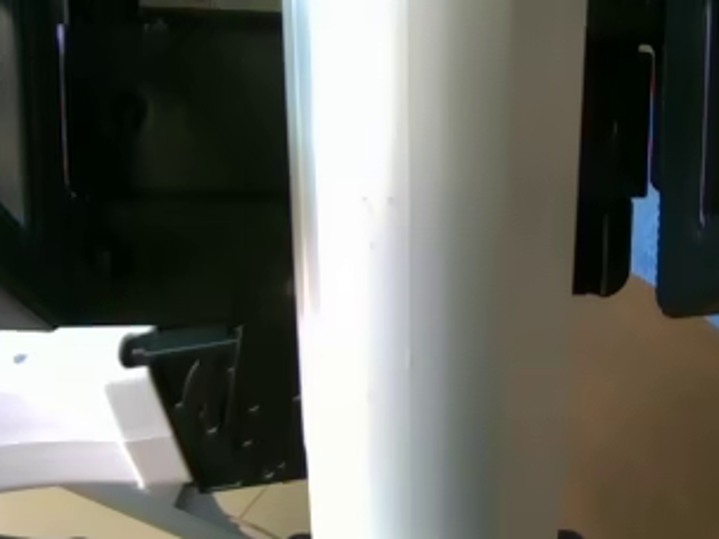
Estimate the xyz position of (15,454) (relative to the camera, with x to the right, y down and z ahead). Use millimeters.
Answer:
(-114, 62, 267)

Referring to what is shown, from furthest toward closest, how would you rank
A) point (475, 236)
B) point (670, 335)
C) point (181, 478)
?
point (670, 335) → point (181, 478) → point (475, 236)

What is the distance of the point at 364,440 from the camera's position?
0.215 ft

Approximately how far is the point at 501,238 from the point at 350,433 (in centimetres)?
2.1

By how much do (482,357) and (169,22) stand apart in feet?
0.295

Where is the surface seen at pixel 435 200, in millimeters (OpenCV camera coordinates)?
(6, -5, 59)

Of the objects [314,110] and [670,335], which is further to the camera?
[670,335]

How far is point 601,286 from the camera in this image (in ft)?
0.497

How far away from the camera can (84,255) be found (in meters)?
0.127

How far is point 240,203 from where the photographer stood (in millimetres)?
133

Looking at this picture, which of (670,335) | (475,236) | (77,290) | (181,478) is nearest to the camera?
(475,236)

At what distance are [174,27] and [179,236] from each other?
3.3 centimetres

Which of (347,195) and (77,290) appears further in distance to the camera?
(77,290)

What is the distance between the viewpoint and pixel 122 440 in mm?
258

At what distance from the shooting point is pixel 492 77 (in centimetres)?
5.8

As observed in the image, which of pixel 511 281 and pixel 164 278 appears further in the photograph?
pixel 164 278

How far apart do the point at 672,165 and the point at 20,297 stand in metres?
0.107

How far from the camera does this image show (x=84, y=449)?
26.3cm

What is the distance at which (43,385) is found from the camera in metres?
0.257

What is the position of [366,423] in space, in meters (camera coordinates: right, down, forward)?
(0.001, 0.013, 0.065)

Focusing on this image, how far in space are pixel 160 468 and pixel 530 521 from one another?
0.212 meters

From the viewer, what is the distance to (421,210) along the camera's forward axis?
0.060 meters
